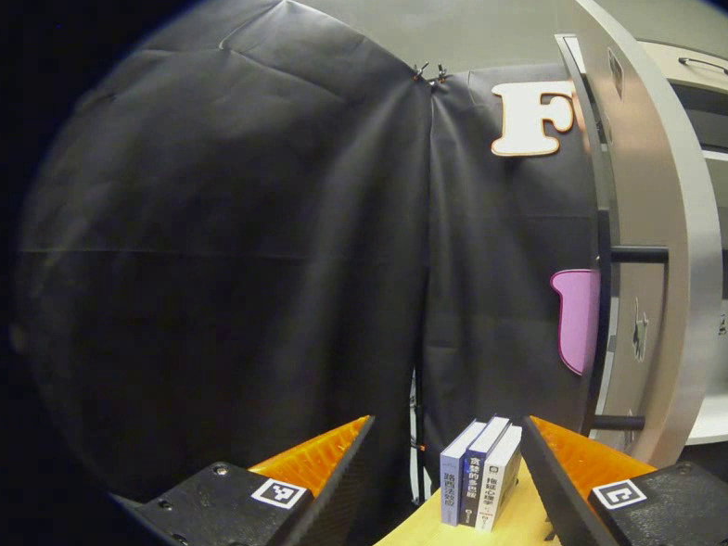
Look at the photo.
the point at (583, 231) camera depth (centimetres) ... 50.8
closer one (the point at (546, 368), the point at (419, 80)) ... point at (546, 368)
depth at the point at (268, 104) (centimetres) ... 40.1
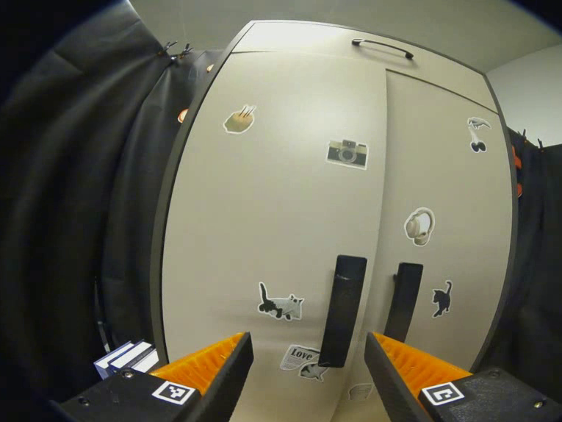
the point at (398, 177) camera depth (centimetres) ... 24.3
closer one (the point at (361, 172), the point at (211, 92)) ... point at (361, 172)
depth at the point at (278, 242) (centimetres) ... 23.5
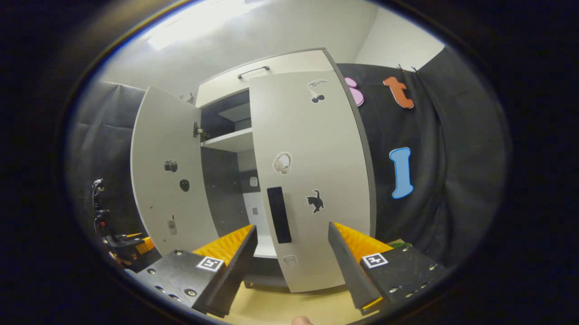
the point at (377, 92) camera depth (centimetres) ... 69.0
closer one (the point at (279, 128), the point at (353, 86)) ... point at (279, 128)
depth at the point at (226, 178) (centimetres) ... 61.1
